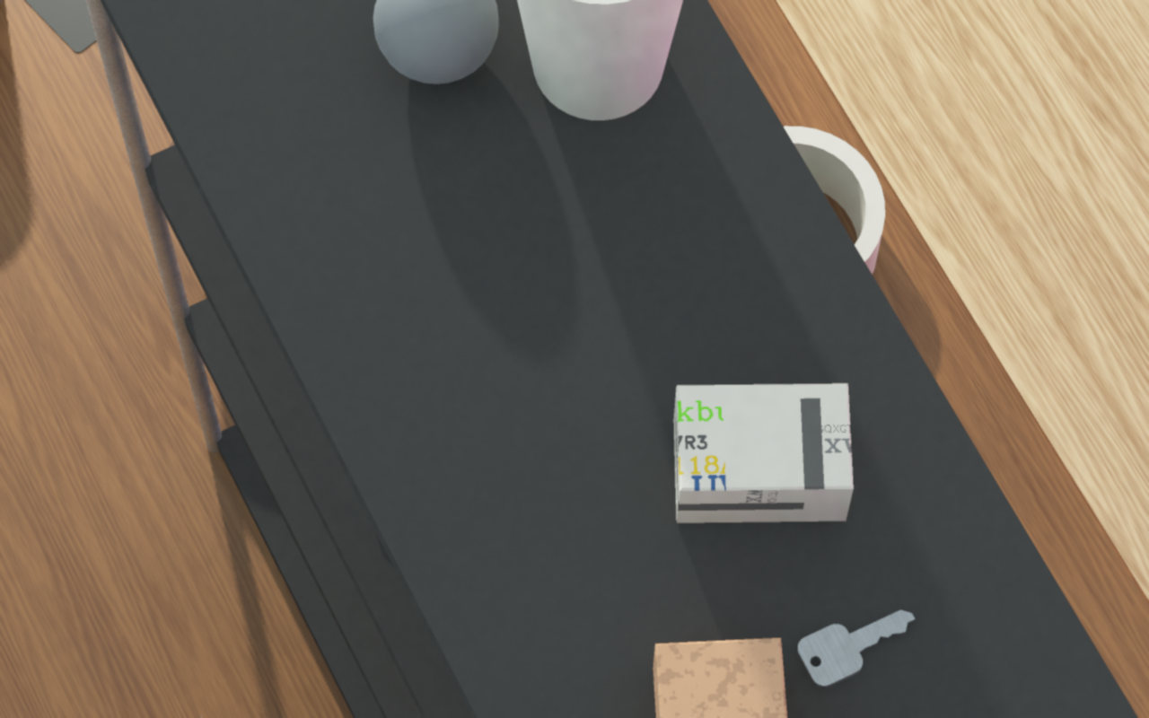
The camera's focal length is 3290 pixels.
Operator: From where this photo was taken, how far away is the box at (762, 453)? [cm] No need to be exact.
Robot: 116 cm
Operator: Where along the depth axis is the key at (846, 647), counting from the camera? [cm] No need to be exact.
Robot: 116 cm
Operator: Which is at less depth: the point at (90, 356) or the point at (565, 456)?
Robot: the point at (565, 456)
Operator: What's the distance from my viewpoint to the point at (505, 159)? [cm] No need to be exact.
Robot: 124 cm
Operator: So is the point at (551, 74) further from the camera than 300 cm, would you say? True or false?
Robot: false
